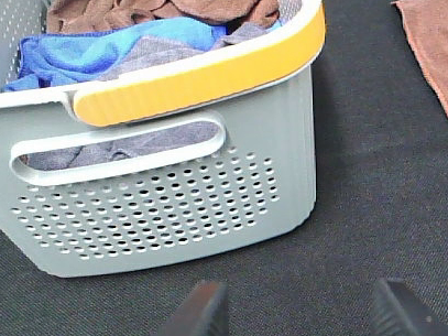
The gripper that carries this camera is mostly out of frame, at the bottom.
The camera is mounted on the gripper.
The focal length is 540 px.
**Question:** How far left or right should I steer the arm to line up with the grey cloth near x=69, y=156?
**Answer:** About 0.149 m to the left, I think.

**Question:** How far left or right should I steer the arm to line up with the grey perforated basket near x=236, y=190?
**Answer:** About 0.036 m to the left, I think.

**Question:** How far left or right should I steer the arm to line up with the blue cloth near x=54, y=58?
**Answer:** About 0.205 m to the left, I think.

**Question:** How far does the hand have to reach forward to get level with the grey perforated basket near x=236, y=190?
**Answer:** 0.228 m in the pointing direction.

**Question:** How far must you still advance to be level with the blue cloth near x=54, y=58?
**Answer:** Still 0.384 m.

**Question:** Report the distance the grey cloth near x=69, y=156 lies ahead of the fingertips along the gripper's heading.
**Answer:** About 0.250 m, forward only.

